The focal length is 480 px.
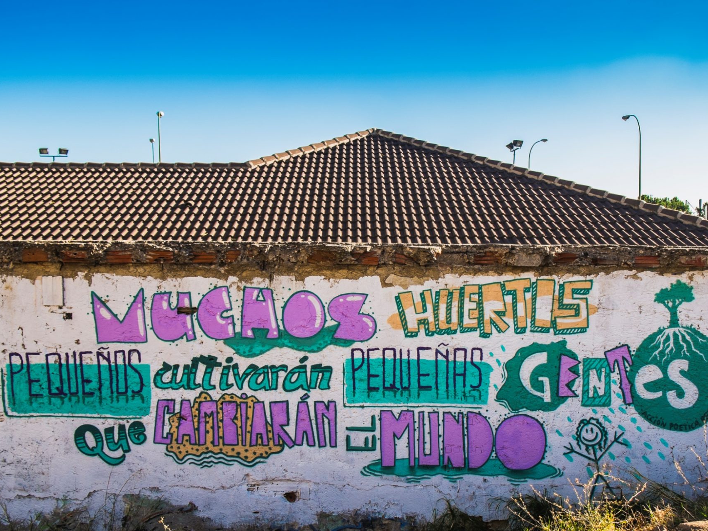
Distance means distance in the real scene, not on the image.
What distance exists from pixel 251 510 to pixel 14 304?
3094 mm

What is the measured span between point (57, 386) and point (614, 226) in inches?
288

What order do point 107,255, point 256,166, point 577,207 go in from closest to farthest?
point 107,255, point 577,207, point 256,166

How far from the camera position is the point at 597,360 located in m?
4.72

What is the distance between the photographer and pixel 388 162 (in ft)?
31.9

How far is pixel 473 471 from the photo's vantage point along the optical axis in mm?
4730

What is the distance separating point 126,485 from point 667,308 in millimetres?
5644

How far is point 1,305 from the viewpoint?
15.6ft

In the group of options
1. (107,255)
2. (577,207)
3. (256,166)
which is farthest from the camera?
(256,166)

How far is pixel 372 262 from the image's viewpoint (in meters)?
4.72

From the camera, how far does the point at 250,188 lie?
831 cm

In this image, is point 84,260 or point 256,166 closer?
point 84,260

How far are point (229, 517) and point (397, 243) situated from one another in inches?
125

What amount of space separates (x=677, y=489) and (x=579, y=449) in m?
1.08

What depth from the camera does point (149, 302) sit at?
4.75m

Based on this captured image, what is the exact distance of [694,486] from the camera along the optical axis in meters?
4.76

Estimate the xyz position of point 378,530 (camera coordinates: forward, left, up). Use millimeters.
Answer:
(4732, -239, -2616)

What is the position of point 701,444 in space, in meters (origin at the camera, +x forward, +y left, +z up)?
(4.75, -3.48, -1.80)

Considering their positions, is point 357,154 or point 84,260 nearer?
point 84,260

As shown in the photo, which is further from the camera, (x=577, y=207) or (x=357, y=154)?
(x=357, y=154)

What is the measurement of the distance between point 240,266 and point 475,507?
3.33 meters

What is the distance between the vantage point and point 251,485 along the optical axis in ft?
15.6

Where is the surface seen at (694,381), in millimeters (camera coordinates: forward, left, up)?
(4733, -3395, -1152)
